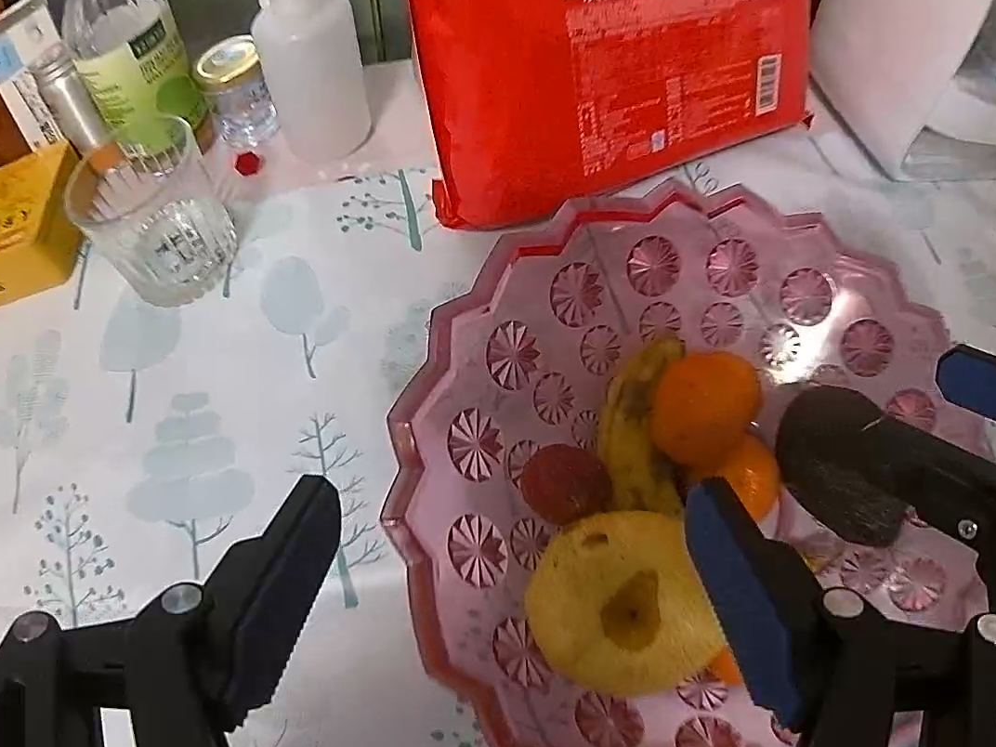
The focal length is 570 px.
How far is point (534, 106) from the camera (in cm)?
26.4
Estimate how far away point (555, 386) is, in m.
0.258
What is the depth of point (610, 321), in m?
0.271
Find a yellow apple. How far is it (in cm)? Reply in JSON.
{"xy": [622, 605], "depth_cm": 16.6}
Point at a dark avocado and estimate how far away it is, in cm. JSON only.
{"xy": [844, 462], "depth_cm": 20.7}
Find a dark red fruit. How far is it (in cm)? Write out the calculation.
Position in the image: (564, 484)
Endpoints: (522, 498), (604, 466)
Size in pixels = sqrt((604 - 522)**2 + (498 - 466)**2) = 88 px
True size ~ 3.5 cm
Depth = focal length * true size / size in pixels = 570 * 3.5 / 88 = 22.7 cm
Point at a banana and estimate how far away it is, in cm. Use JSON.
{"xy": [629, 441], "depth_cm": 23.4}
